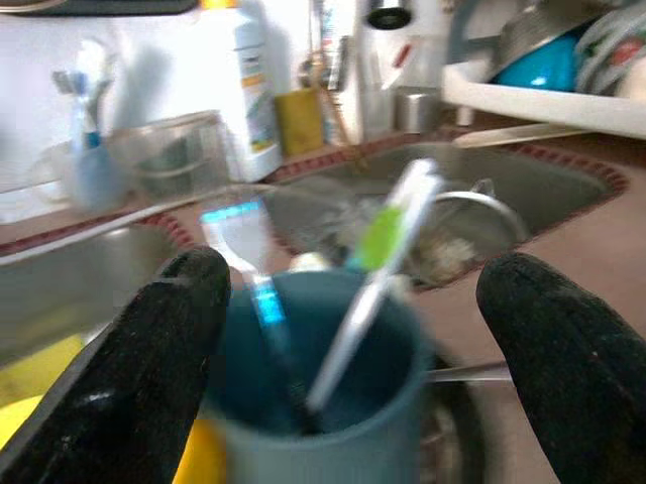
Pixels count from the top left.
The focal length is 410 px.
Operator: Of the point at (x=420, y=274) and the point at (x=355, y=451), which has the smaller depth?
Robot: the point at (x=355, y=451)
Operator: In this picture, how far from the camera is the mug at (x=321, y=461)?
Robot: 117 millimeters
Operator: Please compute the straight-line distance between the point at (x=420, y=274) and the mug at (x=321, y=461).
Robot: 459 millimeters
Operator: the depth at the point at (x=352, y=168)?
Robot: 631 millimeters
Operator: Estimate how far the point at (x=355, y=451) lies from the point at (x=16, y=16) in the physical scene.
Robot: 540 millimeters
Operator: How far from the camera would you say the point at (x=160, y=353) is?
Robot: 65 millimeters
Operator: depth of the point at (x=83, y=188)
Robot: 464 millimeters
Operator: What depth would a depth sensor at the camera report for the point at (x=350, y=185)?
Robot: 624 millimeters
